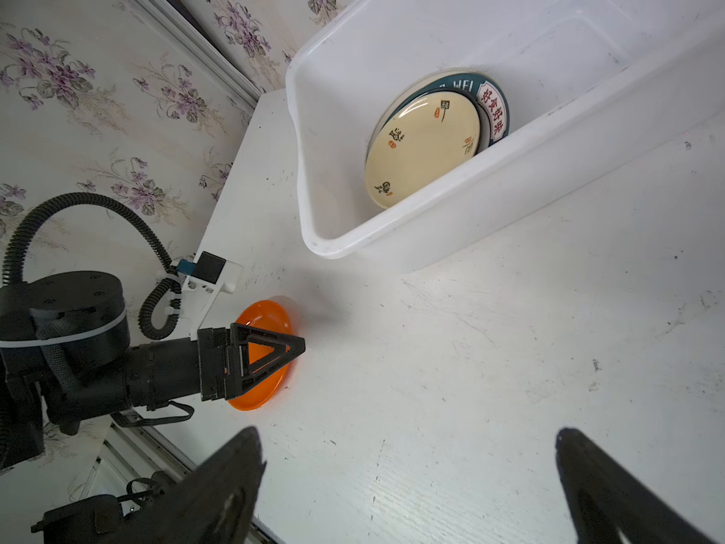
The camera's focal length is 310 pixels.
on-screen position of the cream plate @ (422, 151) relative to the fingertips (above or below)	Above.
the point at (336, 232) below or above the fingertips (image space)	Above.
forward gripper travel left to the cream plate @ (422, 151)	13.5 inches.
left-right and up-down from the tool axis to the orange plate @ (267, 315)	8.2 inches left, then 7.2 inches down.
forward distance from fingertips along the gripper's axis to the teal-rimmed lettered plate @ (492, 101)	12.7 inches.
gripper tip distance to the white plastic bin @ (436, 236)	9.1 inches.
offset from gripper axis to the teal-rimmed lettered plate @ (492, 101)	4.0 inches right, then 3.6 inches up.
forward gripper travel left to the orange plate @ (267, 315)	13.0 inches.
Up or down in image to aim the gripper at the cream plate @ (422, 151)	Up.
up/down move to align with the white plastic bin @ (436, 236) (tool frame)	0.9 inches down.
